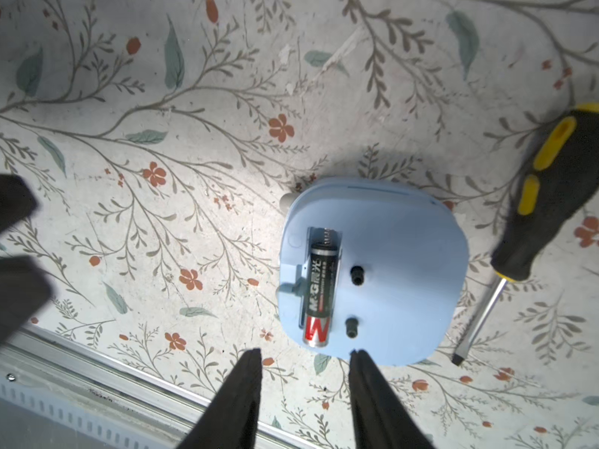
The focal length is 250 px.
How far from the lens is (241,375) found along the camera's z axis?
80mm

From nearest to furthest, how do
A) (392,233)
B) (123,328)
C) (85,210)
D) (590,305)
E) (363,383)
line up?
(363,383) → (392,233) → (590,305) → (85,210) → (123,328)

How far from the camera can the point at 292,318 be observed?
0.140m

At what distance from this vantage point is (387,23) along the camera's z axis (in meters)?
0.117

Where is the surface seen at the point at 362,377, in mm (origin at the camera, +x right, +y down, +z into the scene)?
(20, 44, 78)

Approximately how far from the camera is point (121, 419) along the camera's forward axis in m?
0.268

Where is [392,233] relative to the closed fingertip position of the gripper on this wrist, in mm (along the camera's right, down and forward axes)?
(38, -45, 17)

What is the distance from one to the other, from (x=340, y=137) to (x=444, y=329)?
108 millimetres

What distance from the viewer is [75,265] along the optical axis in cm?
20.6

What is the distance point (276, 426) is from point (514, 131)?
0.281 m

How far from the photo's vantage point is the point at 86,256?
201 mm

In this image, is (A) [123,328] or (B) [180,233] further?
(A) [123,328]

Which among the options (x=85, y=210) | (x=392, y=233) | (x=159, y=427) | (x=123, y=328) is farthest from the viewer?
(x=159, y=427)

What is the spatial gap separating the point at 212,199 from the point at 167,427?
242mm

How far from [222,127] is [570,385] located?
11.14 inches

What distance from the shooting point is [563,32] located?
0.107 meters

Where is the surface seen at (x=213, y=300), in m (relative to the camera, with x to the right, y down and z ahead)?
(-0.065, 0.054, 0.196)

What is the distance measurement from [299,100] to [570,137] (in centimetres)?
12.5

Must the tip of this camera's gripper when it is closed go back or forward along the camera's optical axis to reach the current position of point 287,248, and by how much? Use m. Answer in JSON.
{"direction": "forward", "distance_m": 0.029}

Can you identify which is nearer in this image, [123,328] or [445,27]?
[445,27]

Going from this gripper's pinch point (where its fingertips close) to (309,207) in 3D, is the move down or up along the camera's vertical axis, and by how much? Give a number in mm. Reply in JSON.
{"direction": "up", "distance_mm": 56}

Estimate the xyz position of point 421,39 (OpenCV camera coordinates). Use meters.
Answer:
(0.059, -0.083, 0.117)

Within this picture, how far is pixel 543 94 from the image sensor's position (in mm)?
117

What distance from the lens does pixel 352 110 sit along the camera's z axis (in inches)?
5.24

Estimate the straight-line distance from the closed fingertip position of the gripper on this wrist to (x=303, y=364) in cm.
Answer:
12.3

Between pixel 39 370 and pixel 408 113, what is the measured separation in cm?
39.3

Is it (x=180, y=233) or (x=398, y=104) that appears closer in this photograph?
(x=398, y=104)
